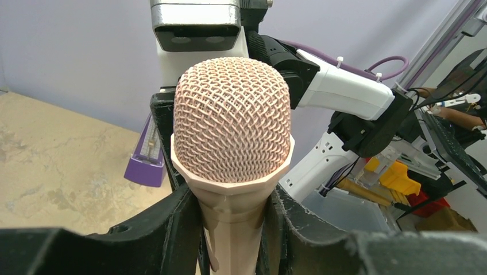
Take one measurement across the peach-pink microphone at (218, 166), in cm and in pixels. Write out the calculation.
True size ≈ 4.3 cm
Endpoints: (174, 166), (288, 166)
Size in pixels = 288 - 174 = 114 px
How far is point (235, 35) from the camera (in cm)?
13.3
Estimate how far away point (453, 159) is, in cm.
51.9
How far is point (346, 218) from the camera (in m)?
0.795
